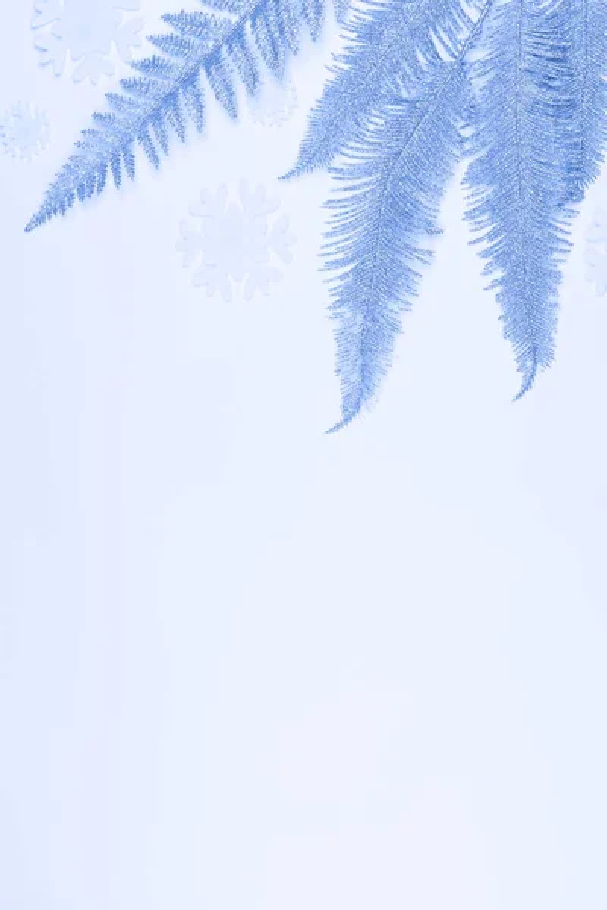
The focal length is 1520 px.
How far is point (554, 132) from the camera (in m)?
0.610
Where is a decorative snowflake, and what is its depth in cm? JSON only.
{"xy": [235, 241], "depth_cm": 62.7}
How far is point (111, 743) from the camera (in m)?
0.648
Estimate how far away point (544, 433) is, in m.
0.638
